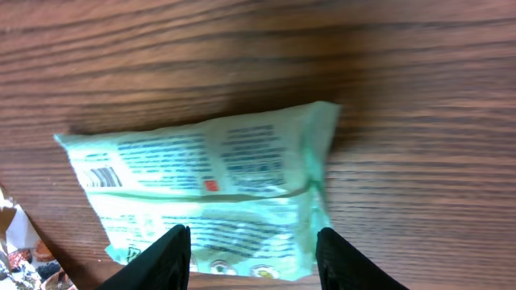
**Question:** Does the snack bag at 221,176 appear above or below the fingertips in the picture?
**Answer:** The snack bag at 221,176 appears above the fingertips in the picture.

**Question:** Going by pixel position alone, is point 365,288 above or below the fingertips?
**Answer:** Point 365,288 appears below the fingertips in the image.

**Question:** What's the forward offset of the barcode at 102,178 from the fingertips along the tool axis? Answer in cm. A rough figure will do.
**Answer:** About 4cm.

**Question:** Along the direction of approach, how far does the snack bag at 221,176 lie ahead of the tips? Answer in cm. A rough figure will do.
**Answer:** About 2cm, forward only.

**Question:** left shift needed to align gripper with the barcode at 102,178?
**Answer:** yes

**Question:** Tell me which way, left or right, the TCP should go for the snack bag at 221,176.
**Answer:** I'm going with left.

